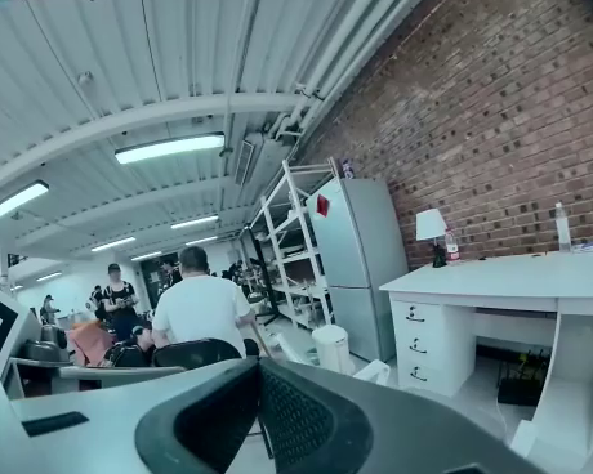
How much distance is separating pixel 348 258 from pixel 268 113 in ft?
6.945

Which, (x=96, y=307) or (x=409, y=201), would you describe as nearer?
(x=409, y=201)

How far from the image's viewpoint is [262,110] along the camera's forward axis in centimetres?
202.3

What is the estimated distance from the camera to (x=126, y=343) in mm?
1021

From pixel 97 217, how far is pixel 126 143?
183.9 centimetres

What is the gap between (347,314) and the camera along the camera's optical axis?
159.7 centimetres

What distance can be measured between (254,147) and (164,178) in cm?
162.2

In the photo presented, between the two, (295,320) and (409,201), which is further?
(295,320)

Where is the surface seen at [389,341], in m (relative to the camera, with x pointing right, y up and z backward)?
(0.773, -0.803, -1.378)

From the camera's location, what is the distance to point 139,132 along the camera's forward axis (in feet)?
5.544

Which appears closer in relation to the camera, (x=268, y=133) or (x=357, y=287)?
(x=357, y=287)

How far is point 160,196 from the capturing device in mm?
2942

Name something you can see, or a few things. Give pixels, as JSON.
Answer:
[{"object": "desk", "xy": [525, 284]}]

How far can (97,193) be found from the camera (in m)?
2.158

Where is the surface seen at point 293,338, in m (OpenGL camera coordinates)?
(-0.009, -1.254, -2.229)

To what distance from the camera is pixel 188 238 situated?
3.910 m

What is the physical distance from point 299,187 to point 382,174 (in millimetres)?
945

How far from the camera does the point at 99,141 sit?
1448 mm
